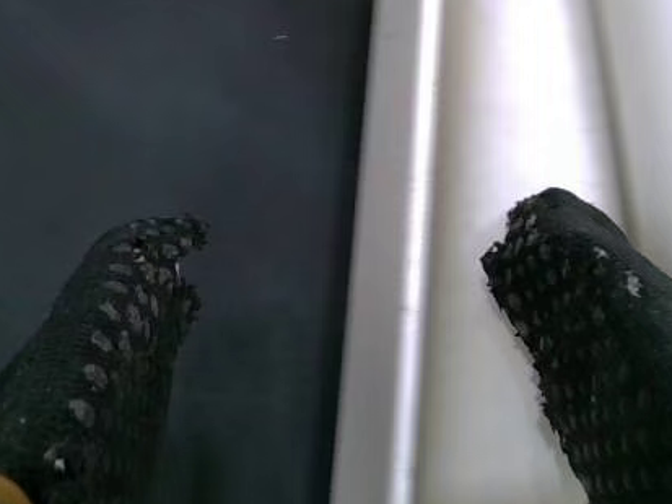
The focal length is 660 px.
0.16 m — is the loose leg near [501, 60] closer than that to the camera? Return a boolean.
True
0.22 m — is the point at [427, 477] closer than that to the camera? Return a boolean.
True
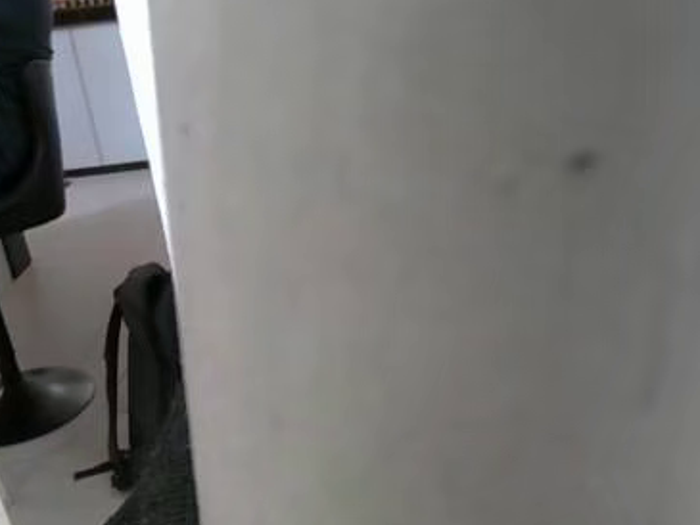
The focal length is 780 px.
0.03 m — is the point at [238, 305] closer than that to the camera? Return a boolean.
False
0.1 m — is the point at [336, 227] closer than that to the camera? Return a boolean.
True
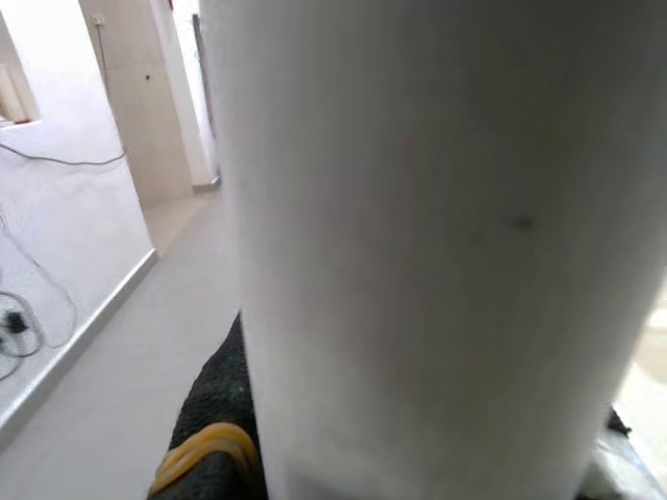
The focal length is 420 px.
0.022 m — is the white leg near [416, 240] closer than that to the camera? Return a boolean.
False
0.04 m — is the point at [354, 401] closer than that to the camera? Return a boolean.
False
